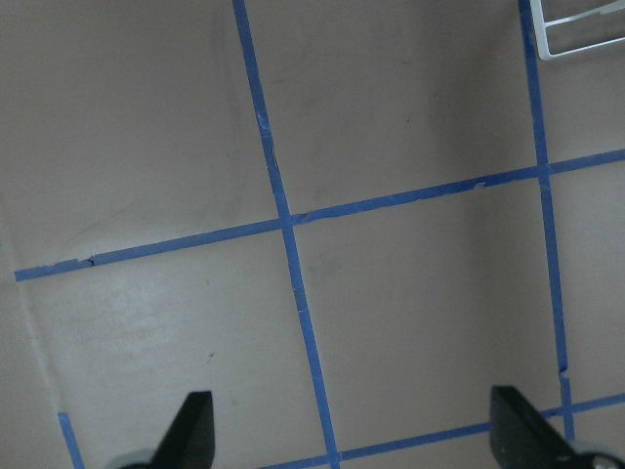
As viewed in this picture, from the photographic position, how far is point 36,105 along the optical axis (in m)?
0.387

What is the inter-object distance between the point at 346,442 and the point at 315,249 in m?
0.198

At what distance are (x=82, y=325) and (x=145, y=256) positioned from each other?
9.1 cm

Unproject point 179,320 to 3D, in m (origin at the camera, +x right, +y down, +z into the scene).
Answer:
(-0.126, 0.081, 0.425)

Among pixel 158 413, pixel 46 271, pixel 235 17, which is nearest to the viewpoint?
pixel 235 17

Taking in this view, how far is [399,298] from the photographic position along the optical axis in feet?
1.406

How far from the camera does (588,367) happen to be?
0.448 meters

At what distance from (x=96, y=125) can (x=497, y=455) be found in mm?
387

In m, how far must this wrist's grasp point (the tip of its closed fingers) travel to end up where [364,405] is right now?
0.309

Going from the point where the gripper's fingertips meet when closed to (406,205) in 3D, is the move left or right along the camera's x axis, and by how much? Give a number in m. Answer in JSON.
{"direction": "right", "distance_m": 0.072}

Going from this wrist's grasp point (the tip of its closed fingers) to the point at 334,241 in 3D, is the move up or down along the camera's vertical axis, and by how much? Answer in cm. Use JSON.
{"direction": "up", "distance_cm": 5.1}

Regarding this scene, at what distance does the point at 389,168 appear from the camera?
40.7cm

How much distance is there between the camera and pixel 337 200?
411mm

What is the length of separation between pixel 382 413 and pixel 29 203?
382mm

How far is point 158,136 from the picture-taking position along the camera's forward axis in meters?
0.395

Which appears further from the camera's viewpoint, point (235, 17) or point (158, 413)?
point (158, 413)

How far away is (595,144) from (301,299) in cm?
30.3

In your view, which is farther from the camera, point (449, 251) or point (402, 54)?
point (449, 251)

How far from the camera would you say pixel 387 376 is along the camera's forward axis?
1.450 feet

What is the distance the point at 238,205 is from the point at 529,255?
0.274 meters

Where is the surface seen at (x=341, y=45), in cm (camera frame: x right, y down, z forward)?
(2.3, -16.1, 38.7)

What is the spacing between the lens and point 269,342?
0.431 metres

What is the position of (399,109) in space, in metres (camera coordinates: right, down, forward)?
(0.075, -0.109, 0.398)

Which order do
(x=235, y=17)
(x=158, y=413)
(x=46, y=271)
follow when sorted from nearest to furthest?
(x=235, y=17) → (x=46, y=271) → (x=158, y=413)

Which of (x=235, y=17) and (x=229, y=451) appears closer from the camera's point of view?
(x=235, y=17)

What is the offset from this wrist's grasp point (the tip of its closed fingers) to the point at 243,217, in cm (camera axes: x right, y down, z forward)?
(-7.6, -7.3, 25.0)

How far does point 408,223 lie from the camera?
1.365 feet
